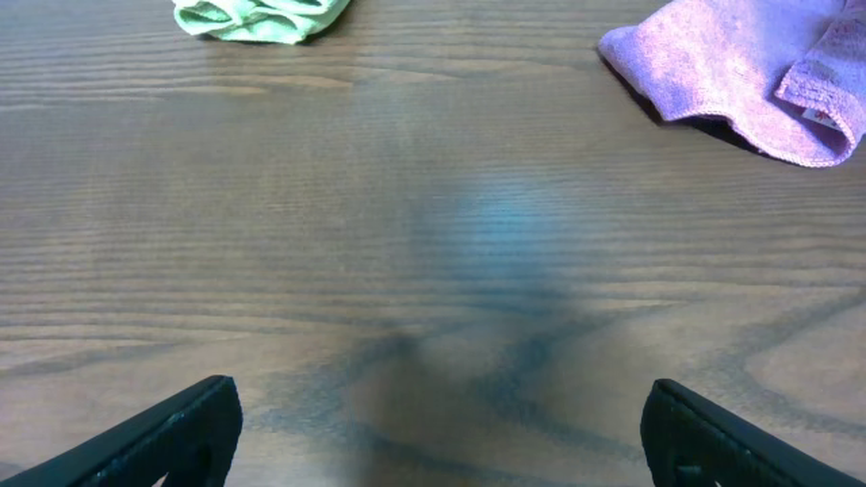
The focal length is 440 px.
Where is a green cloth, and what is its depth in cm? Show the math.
Location: (260, 20)
Opposite edges: (177, 22), (332, 22)
Span in pixels = 332 − 177 = 155 px
True span ≈ 10.8 cm
Depth = focal length × true span ÷ span in pixels = 440 × 10.8 ÷ 155 = 30.7 cm
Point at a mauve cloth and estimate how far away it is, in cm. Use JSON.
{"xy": [747, 61], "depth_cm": 30.0}
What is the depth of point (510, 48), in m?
0.329
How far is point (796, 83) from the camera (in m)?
0.281
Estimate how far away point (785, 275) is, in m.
0.234
